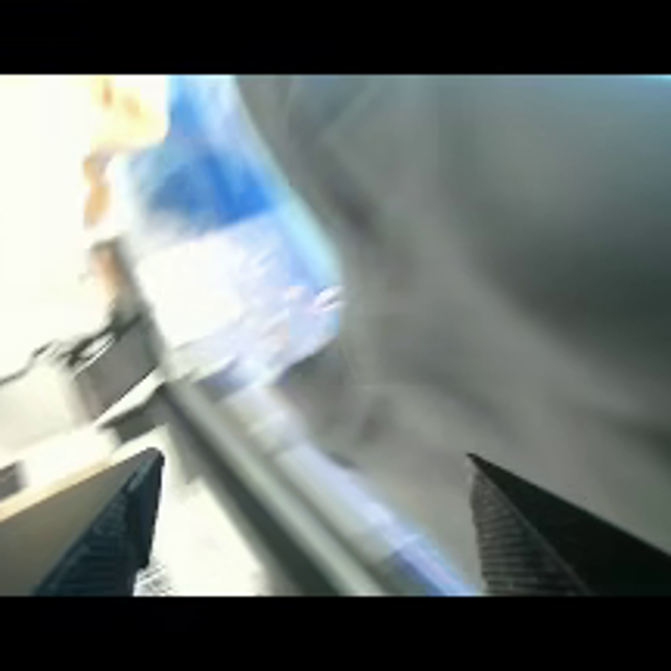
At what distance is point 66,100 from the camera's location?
47.3 cm

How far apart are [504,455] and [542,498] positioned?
122 millimetres

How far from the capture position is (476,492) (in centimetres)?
16.0

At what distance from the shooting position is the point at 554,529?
124mm

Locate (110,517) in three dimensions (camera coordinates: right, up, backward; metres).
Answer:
(-0.042, -0.034, -0.131)

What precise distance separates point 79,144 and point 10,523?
0.414 meters

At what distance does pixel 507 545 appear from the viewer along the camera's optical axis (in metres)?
0.141

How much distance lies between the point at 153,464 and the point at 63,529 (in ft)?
0.135

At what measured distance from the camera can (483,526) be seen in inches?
6.09

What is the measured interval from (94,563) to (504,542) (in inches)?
3.13

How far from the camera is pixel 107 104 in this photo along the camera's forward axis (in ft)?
1.500

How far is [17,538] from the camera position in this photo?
4.30 inches

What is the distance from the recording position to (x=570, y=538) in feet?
0.393

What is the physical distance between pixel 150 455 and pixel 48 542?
48 millimetres

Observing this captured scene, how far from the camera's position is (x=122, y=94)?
17.73 inches

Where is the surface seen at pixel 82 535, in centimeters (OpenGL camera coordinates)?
(-4.3, -3.4, -11.8)

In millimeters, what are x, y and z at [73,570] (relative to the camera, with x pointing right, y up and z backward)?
(-44, -40, -116)
